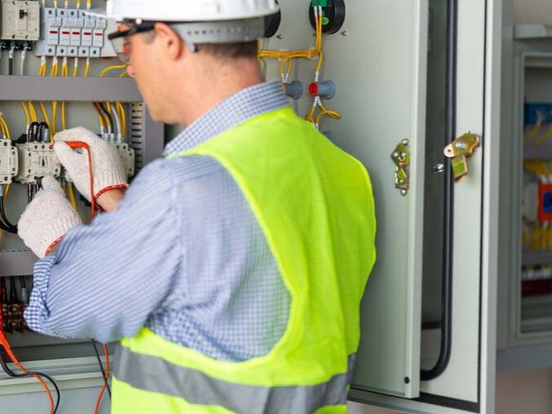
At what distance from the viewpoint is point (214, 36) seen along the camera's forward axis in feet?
4.60

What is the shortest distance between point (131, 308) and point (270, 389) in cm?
23

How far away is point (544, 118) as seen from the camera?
10.3 feet

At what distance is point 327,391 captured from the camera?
1447mm

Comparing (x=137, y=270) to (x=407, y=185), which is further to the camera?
(x=407, y=185)

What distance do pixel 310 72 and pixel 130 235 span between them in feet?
2.70

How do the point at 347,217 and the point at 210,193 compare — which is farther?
the point at 347,217

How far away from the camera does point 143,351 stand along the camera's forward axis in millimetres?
1410

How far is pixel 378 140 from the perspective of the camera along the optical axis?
1763mm

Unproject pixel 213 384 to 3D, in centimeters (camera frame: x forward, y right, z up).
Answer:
(136, -9, -25)

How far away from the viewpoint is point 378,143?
5.78ft

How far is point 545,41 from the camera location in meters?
2.74

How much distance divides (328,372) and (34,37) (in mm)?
1060

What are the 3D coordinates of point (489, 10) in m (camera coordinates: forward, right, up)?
(1.65, 0.36, 0.33)

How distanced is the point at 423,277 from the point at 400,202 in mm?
286

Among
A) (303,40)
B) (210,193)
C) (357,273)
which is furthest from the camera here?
(303,40)

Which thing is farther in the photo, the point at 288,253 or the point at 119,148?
the point at 119,148

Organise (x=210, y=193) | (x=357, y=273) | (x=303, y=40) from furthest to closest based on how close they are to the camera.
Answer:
(x=303, y=40)
(x=357, y=273)
(x=210, y=193)

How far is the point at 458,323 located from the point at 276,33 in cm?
75

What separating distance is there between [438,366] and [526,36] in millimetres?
1231

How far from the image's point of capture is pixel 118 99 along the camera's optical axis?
2111 millimetres

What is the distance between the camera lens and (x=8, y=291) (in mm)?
2113

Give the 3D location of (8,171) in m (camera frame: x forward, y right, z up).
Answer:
(2.03, -0.57, 0.08)
